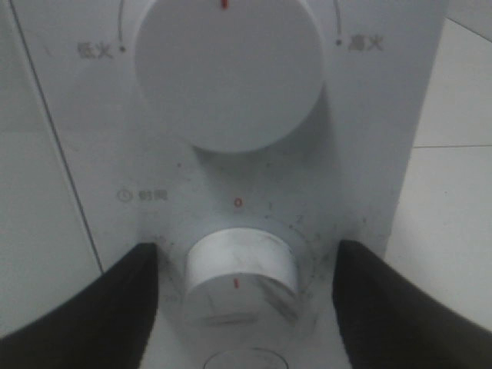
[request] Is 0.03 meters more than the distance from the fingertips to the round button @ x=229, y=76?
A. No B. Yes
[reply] A
